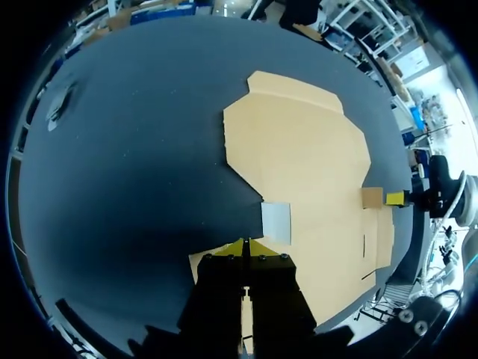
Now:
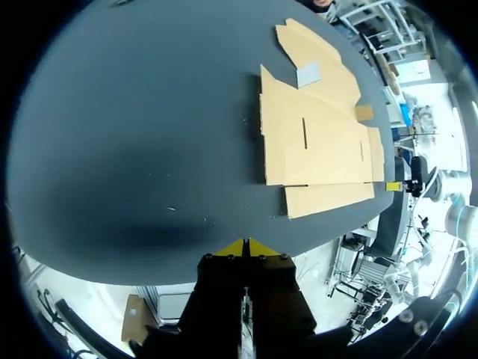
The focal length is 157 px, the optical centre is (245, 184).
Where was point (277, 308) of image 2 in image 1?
on the gripper
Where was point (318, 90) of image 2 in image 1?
[299, 217]
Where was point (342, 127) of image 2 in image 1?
[334, 245]
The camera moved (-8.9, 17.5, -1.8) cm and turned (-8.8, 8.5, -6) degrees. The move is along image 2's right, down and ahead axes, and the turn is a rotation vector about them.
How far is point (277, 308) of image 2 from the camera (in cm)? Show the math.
Same point in image 1: it moves with the camera, so can't triangulate
Depth by eye ≈ 5.0 cm
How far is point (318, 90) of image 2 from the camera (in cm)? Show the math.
Same point in image 1: (299, 217)
Lens distortion: too large to triangulate
Depth by eye ≈ 20.9 cm
